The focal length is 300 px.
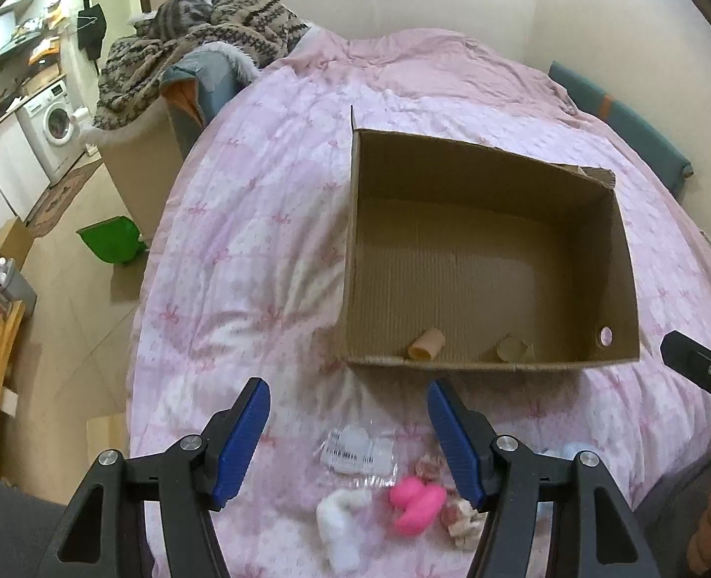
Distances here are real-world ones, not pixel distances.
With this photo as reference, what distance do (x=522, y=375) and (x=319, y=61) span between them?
105.9 cm

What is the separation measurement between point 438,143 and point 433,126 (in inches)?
18.25

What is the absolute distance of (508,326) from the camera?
28.9 cm

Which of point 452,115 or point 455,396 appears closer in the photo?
point 455,396

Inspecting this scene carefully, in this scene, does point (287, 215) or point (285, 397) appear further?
point (287, 215)

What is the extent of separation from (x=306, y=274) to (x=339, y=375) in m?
0.116

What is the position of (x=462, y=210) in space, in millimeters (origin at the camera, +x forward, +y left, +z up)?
(323, -122, 90)

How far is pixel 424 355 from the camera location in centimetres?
24.3

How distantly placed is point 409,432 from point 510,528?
0.667 ft

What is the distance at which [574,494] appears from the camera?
50mm

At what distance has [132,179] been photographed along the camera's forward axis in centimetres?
64.4

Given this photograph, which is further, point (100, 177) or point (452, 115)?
point (100, 177)

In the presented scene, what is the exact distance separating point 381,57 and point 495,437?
144.7 centimetres

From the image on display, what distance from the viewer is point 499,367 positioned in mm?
187

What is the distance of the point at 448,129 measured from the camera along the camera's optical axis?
587 mm

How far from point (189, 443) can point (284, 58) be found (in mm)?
883

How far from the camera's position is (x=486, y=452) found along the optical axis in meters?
0.070

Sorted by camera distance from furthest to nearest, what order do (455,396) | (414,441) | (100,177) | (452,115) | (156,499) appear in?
(100,177), (452,115), (414,441), (455,396), (156,499)

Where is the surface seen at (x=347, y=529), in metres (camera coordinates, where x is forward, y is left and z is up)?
(0.182, 0.005, -0.187)

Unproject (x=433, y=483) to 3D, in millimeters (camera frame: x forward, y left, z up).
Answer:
(203, -64, -156)

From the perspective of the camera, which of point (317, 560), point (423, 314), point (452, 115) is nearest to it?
point (317, 560)

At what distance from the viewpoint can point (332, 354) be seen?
27.4cm

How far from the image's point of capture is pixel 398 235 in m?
0.314
